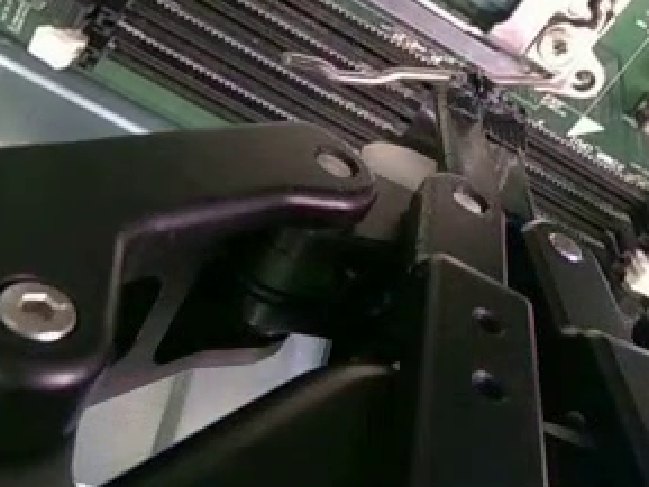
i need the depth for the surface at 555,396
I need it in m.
I'd estimate 0.103 m.
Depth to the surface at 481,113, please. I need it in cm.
It's about 15.3 cm away.
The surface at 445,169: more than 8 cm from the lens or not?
Yep
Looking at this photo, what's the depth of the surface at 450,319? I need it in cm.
9.1 cm.
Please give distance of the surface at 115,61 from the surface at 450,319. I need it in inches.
Close to 5.6 in.
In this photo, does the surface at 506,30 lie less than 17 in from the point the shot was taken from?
Yep
